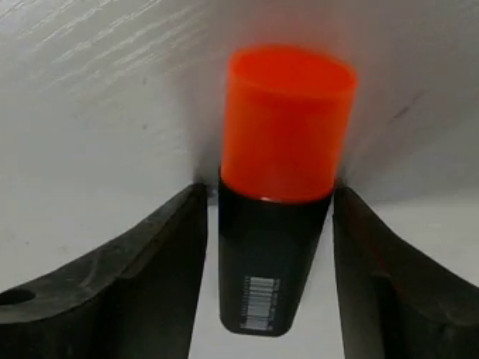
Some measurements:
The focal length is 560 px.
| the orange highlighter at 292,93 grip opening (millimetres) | 26 |
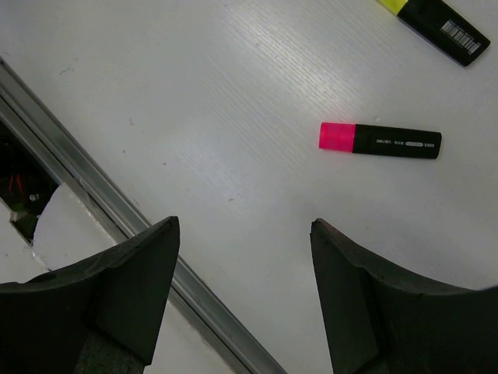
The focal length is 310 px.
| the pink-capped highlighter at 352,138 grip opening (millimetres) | 25 |
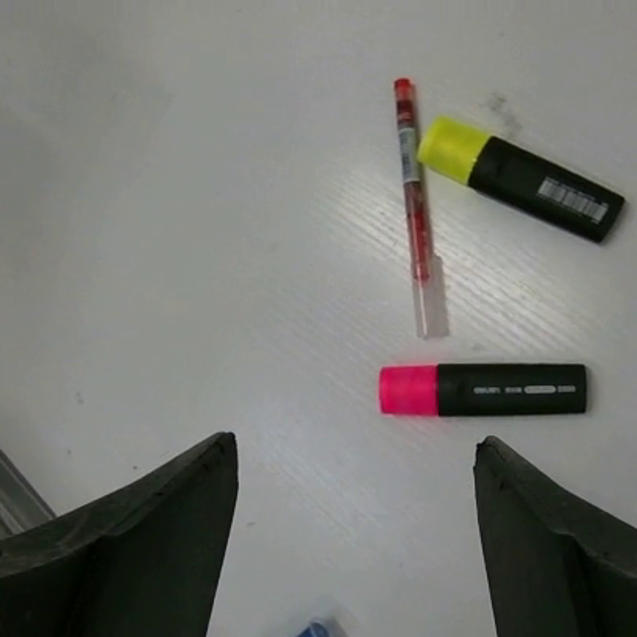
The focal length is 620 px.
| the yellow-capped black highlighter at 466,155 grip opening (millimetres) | 26 |
